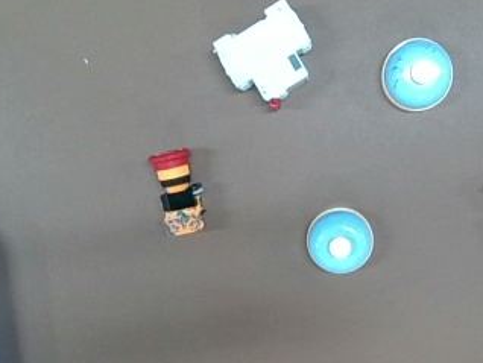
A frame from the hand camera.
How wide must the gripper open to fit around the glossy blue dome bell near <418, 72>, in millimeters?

~61 mm

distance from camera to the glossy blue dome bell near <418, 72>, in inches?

~19.8 in

